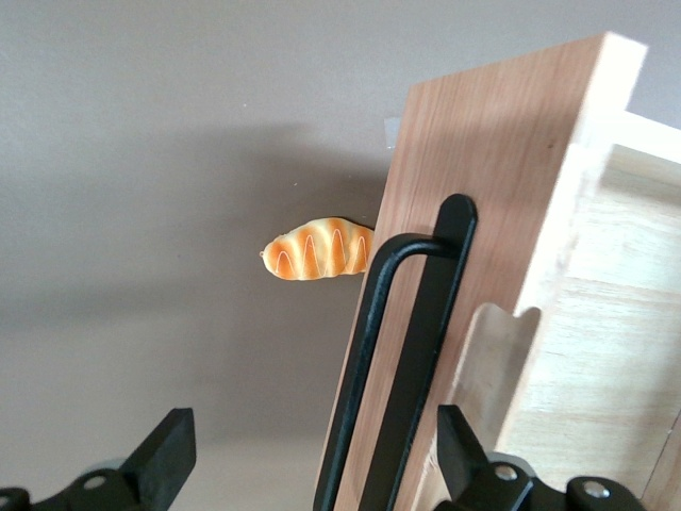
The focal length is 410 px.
Quick one: depth of the croissant-like bread toy at column 327, row 247?
=> roughly 408 millimeters
